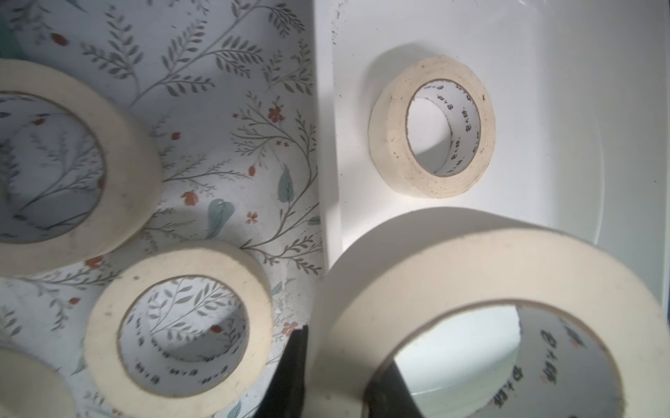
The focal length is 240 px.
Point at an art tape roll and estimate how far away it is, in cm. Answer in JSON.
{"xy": [438, 80], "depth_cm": 20.7}
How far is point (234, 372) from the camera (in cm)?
17.0
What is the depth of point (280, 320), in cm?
21.3
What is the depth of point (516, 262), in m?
0.066
